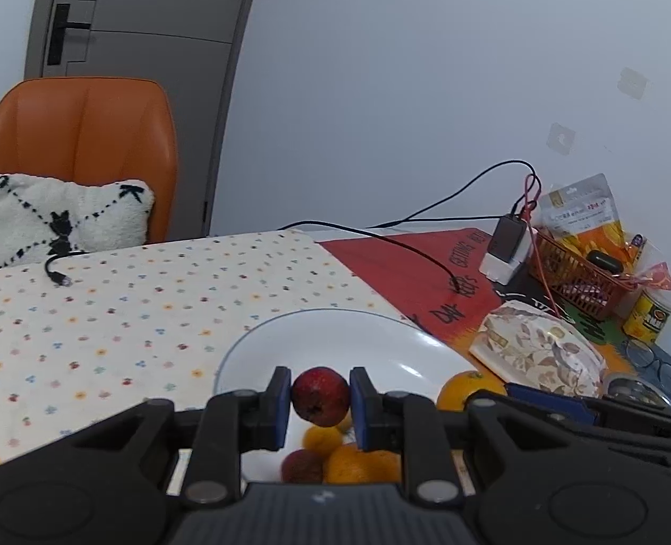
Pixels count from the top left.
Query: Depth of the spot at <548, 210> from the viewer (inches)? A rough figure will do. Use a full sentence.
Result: From the lens, the spot at <548, 210> is about 27 inches away.
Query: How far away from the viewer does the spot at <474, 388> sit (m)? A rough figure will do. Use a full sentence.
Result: The depth of the spot at <474, 388> is 0.18 meters.
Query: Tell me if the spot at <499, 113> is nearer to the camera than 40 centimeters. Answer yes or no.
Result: No.
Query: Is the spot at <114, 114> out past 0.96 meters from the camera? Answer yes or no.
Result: No.
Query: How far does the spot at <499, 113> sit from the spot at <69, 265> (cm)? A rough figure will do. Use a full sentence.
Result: The spot at <69, 265> and the spot at <499, 113> are 86 centimeters apart.
